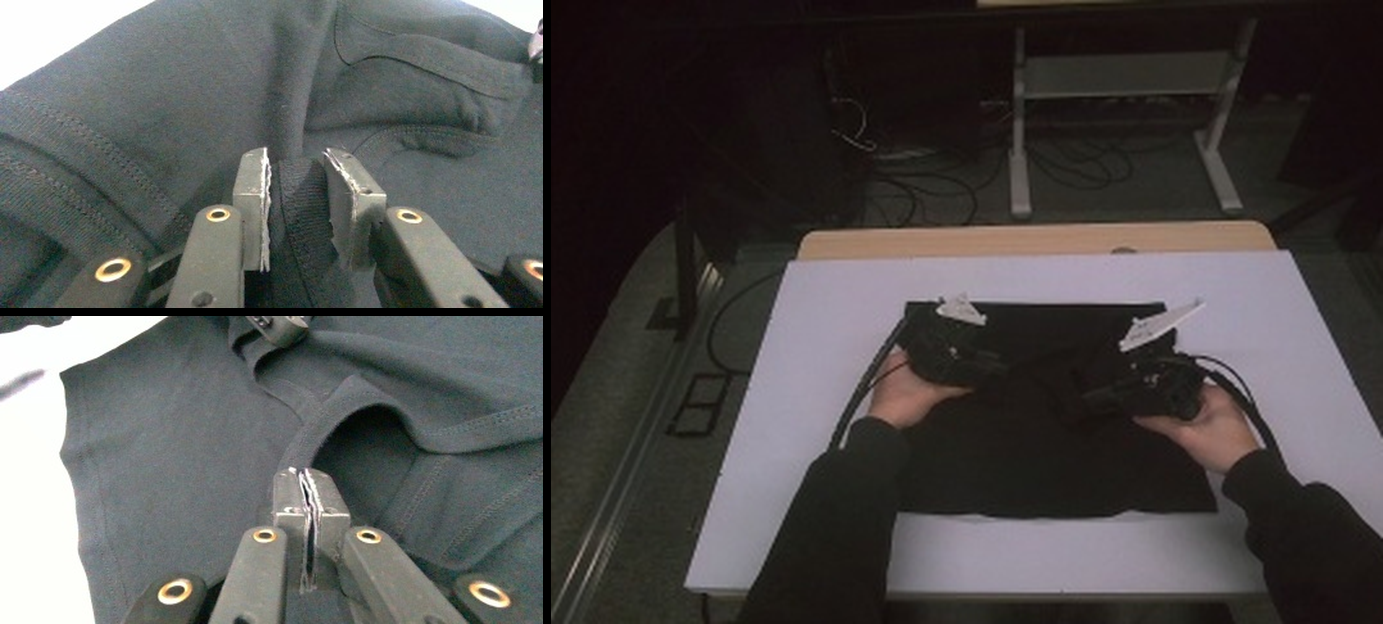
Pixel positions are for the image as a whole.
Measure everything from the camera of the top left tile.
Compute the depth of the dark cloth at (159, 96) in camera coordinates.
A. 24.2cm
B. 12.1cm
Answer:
B. 12.1cm
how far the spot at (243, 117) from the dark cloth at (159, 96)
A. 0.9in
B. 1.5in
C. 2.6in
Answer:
B. 1.5in
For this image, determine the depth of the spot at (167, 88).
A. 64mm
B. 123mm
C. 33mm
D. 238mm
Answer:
B. 123mm
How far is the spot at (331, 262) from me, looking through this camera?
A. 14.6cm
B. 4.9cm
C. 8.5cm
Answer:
C. 8.5cm
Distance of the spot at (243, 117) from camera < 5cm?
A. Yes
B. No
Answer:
B. No
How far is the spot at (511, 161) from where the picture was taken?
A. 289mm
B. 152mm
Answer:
B. 152mm
